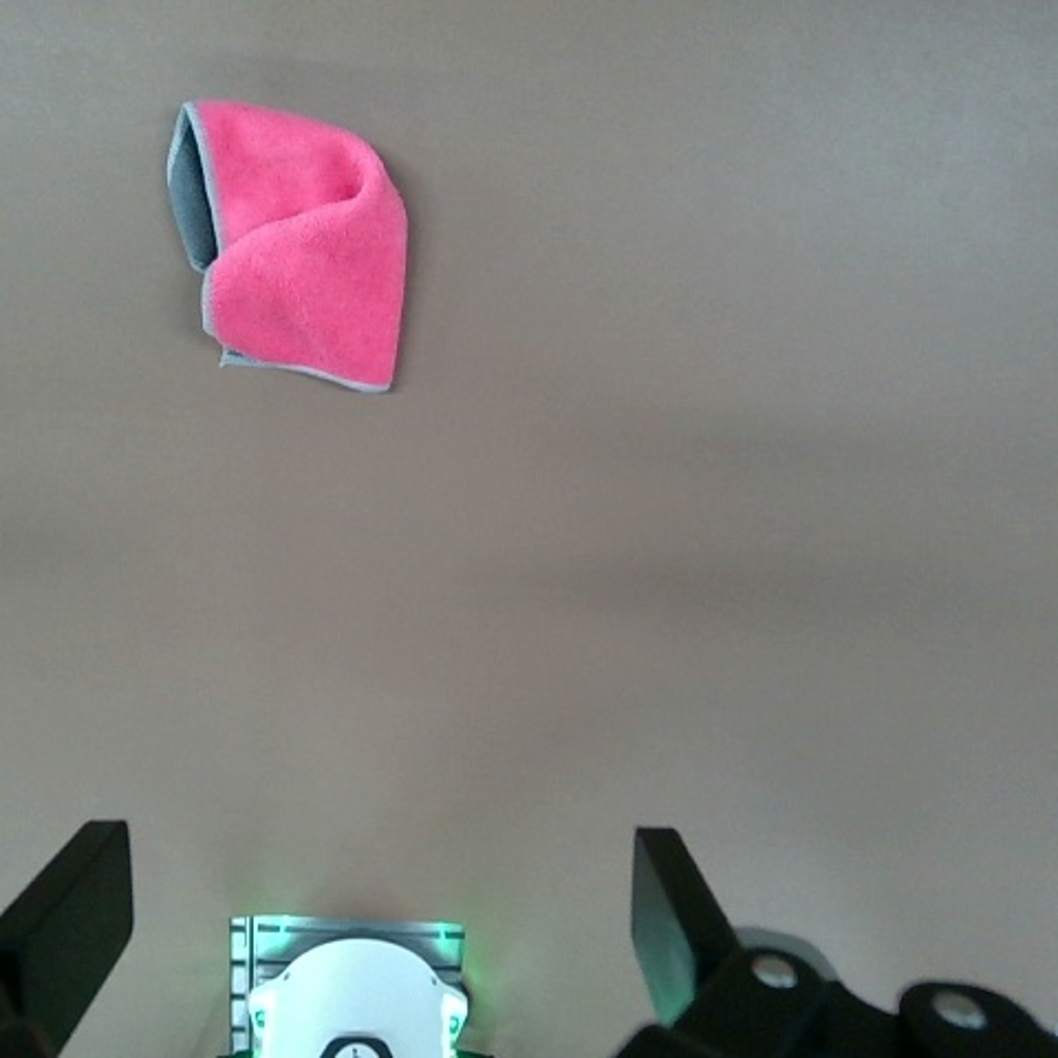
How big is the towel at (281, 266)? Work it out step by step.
Actual size: about 14.5 cm
Edges: (272, 367), (295, 114)
Apparent size = sqrt((295 - 272)^2 + (367 - 114)^2) = 254 px
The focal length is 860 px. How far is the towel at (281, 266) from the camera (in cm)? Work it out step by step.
Depth = focal length * actual size / apparent size = 860 * 14.5 / 254 = 49.1 cm
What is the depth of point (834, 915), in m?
0.717
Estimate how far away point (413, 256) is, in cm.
52.6
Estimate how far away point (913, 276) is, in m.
0.539
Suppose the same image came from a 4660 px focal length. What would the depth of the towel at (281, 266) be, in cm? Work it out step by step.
Depth = focal length * actual size / apparent size = 4660 * 14.5 / 254 = 266.0 cm
